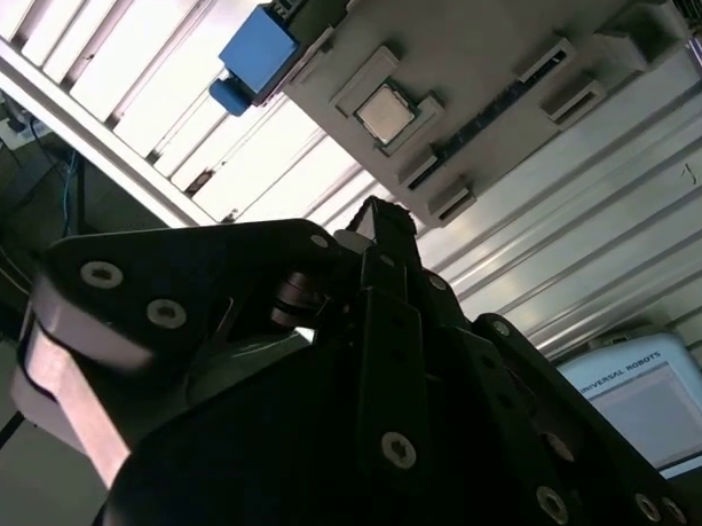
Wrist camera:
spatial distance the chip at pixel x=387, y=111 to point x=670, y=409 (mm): 402
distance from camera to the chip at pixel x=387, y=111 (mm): 328
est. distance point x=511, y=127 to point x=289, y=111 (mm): 169
